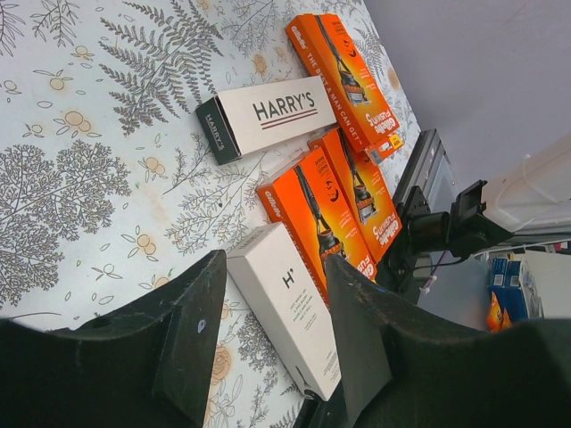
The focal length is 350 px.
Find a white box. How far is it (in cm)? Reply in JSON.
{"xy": [268, 271], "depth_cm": 29.7}
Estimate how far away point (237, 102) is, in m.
0.30
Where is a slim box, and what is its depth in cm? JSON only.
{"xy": [359, 177], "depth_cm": 45.3}
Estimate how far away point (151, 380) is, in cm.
6.5
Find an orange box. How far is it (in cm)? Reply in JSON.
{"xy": [324, 45], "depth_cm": 42.4}
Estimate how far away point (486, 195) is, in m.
0.46
